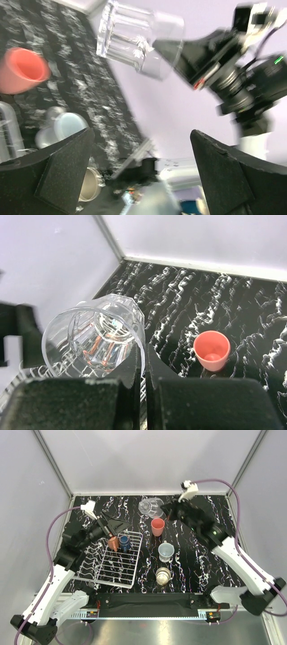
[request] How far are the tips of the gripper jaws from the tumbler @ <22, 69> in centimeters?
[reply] approximately 40.9 centimetres
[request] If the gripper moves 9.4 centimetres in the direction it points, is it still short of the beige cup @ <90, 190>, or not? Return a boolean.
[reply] false
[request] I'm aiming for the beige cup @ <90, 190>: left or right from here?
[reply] left
